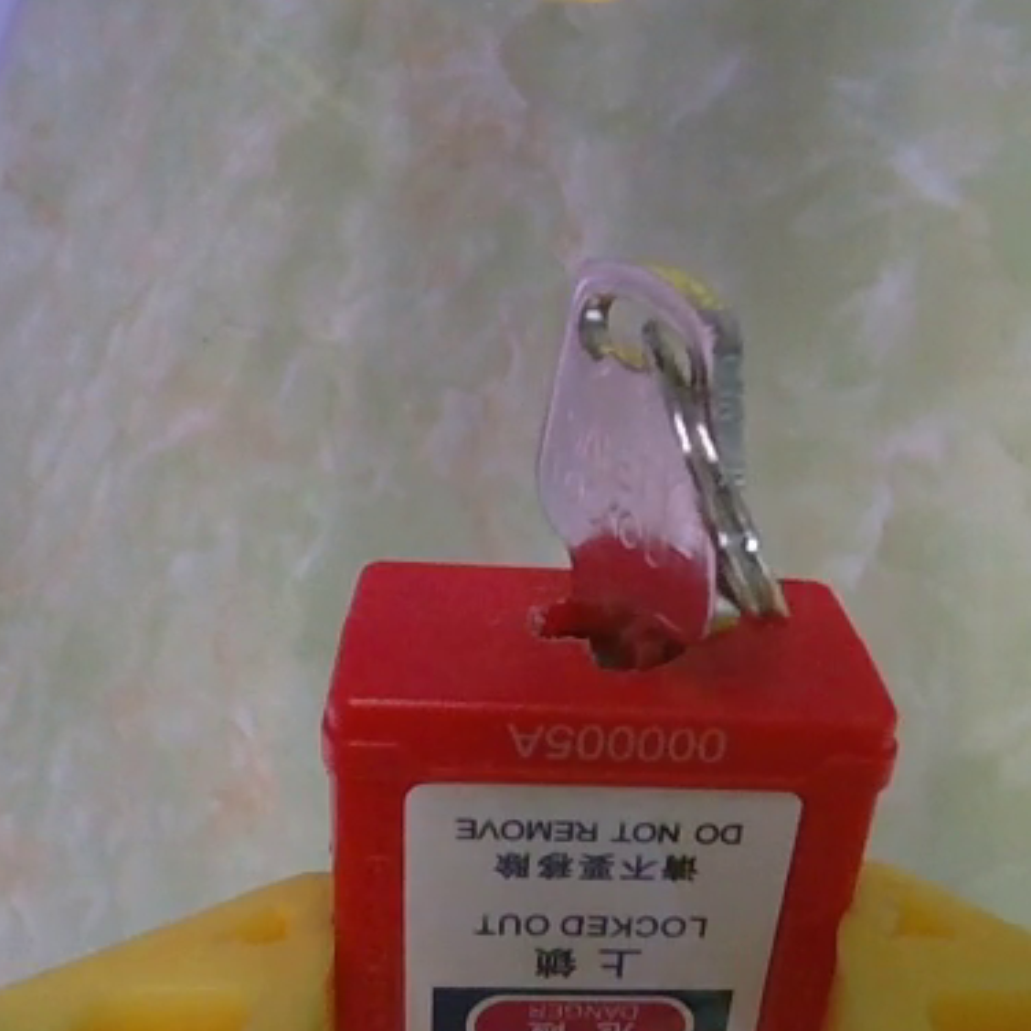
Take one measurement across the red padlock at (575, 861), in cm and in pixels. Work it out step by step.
Actual size ≈ 3.6 cm
Endpoints: (336, 854), (857, 871)
Size in the image = √((857 − 336)² + (871 − 854)²) = 521 px
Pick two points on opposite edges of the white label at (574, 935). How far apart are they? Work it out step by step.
Actual size ≈ 2.6 cm
Endpoints: (408, 934), (775, 938)
Size in the image = √((775 − 408)² + (938 − 934)²) = 367 px
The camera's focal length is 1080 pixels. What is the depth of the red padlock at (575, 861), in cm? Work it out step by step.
Distance from the camera = focal length × actual size / size in the image = 1080 × 3.6 / 521 = 7.5 cm
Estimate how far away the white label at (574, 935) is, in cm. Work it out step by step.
Distance from the camera = focal length × actual size / size in the image = 1080 × 2.6 / 367 = 7.7 cm
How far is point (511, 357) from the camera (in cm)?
29.5
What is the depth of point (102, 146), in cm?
50.5
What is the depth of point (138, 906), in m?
0.31
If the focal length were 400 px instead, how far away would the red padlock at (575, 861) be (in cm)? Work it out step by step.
Distance from the camera = focal length × actual size / size in the image = 400 × 3.6 / 521 = 2.8 cm
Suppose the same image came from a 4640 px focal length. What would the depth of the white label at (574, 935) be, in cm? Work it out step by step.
Distance from the camera = focal length × actual size / size in the image = 4640 × 2.6 / 367 = 32.9 cm
